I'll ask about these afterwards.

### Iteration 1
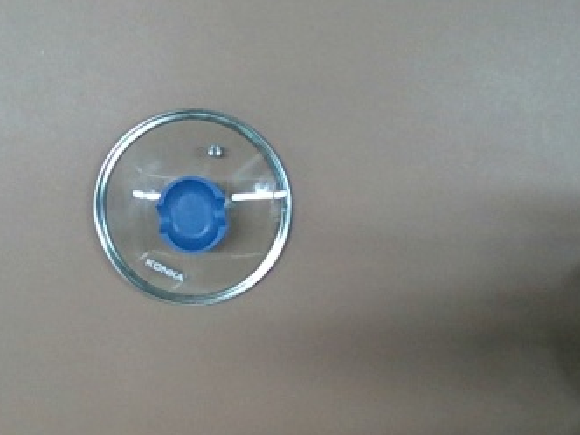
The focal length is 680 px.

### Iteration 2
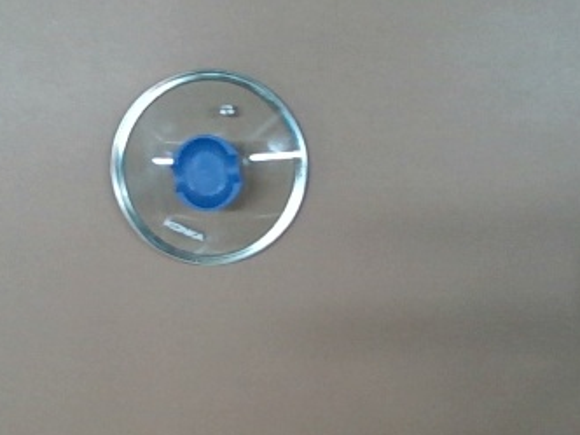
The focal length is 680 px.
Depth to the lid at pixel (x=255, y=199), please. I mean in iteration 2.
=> 615 millimetres
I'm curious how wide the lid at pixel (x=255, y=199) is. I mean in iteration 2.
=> 177 millimetres
